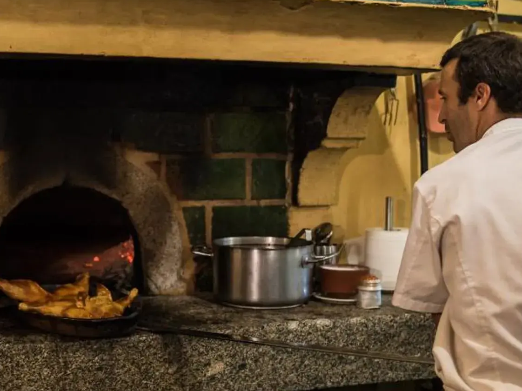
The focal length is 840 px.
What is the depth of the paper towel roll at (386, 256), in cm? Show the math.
Edges: (386, 229), (386, 291)
Actual span ≈ 26.6 cm
Span in pixels = 291 - 229 = 62 px
Distance = focal length · actual span / span in pixels = 840 · 26.6 / 62 = 360.4 cm
